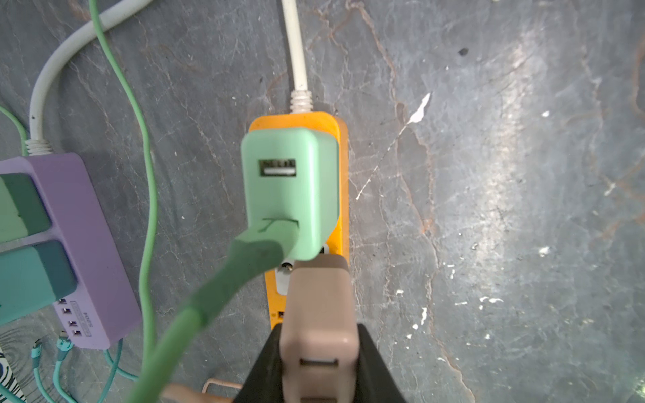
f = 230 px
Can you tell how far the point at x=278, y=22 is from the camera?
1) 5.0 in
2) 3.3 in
1
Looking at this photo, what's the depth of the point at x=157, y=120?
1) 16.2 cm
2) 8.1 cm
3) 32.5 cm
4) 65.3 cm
1
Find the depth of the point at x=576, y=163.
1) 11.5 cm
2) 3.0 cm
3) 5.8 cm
1
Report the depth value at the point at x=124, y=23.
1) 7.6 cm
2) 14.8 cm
2
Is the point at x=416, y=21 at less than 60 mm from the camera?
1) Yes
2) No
2
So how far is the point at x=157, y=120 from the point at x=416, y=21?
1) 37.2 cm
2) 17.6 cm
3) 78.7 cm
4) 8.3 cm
2
